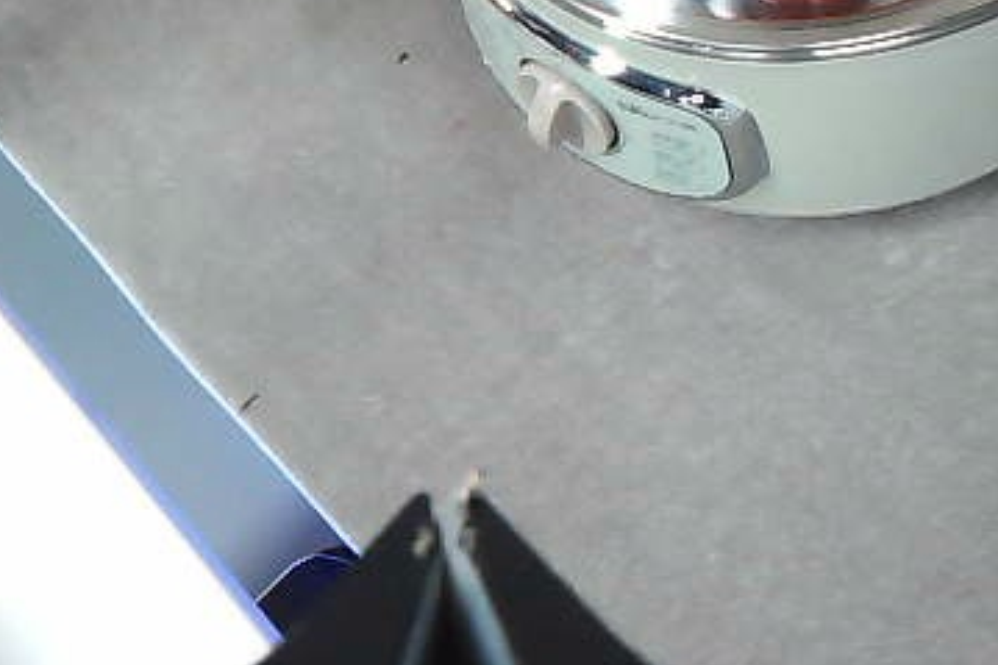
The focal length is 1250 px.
| the knob at x=557, y=112_width | 3.2 centimetres. |
| measured depth of the knob at x=557, y=112 | 39.4 centimetres. |
